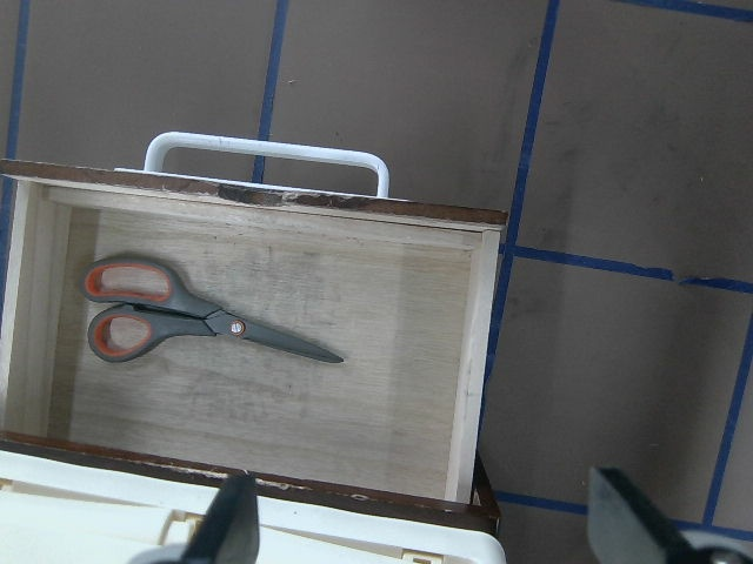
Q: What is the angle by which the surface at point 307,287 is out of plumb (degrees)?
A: 83°
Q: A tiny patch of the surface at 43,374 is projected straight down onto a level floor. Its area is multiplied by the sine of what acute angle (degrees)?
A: 0°
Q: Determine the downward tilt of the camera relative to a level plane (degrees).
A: 84°
